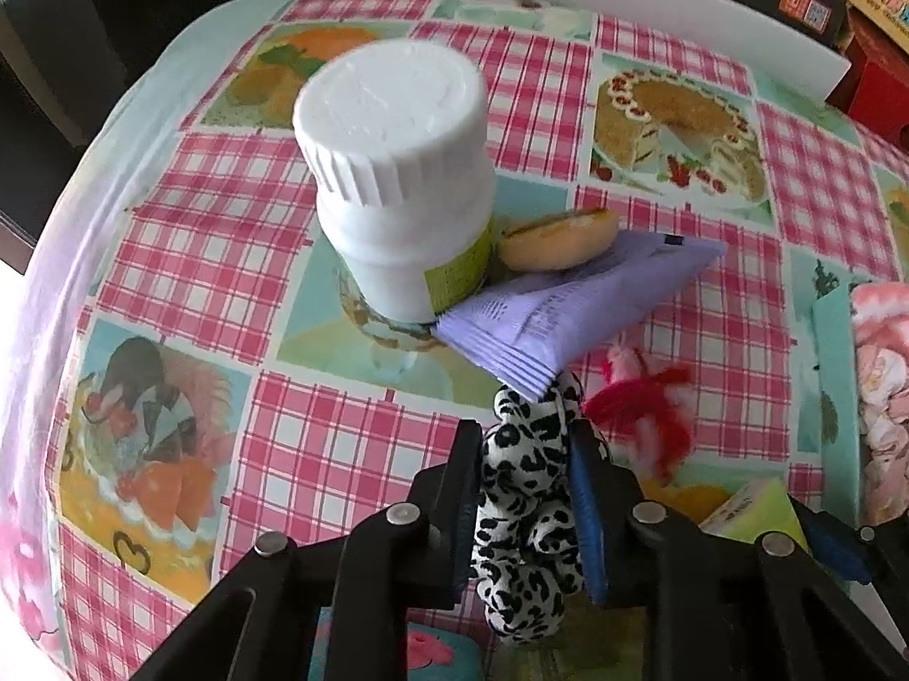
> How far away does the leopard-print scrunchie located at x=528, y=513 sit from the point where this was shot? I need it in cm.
11.9 cm.
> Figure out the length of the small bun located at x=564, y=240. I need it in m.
0.051 m.
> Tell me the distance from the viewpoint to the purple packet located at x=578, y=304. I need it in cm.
13.0 cm.
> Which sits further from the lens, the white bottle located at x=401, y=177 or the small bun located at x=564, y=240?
The small bun.
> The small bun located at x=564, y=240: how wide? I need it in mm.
21 mm.
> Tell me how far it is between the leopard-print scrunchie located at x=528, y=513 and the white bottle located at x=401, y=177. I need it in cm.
9.8 cm.
